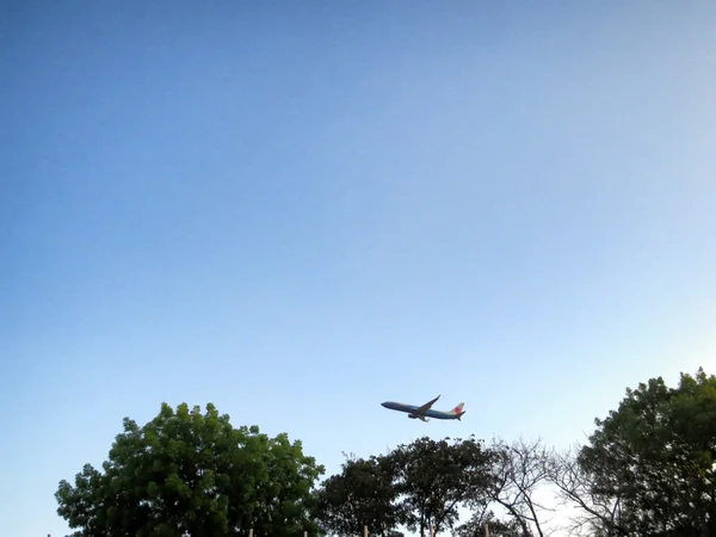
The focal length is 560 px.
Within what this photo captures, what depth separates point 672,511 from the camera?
24.6m

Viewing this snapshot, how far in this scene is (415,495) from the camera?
31094 millimetres

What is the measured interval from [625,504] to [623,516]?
1.72ft

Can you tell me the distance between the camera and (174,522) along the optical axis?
22.0 meters

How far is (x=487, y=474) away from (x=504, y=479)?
961 millimetres

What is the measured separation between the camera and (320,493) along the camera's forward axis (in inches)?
1260

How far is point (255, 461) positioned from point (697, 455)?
19.1 meters

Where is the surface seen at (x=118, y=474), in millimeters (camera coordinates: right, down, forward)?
(-10102, 8692, 23656)

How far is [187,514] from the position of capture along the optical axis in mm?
21719

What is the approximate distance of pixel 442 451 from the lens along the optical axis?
31312 millimetres

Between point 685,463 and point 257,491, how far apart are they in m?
18.9

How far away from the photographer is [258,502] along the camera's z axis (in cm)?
2383

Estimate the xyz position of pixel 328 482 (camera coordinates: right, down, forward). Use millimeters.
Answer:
(-1680, 12306, 32188)

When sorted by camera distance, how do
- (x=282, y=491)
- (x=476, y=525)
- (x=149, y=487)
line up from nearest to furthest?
(x=149, y=487) → (x=282, y=491) → (x=476, y=525)

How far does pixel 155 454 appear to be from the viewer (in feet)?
74.7

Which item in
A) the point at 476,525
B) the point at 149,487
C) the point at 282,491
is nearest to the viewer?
the point at 149,487

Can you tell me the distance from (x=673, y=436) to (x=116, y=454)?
24.6 metres

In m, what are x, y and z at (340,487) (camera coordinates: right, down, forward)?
(-0.97, 12.25, 31.34)

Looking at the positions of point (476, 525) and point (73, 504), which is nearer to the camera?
point (73, 504)

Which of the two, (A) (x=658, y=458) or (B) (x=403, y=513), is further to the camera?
(B) (x=403, y=513)

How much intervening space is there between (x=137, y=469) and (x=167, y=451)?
1374 mm

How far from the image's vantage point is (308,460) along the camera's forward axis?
27.2 meters

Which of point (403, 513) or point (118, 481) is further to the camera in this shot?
point (403, 513)
